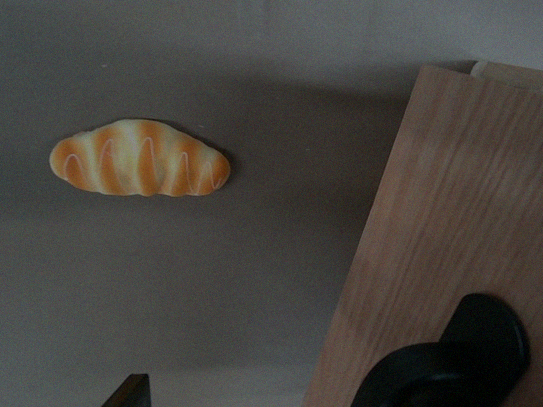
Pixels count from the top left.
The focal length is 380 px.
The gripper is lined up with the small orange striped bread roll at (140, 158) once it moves ten centimetres to the left and nine centimetres up.
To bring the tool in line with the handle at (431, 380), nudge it right.
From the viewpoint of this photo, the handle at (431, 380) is twelve centimetres away.
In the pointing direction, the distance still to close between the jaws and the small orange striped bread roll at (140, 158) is fourteen centimetres.
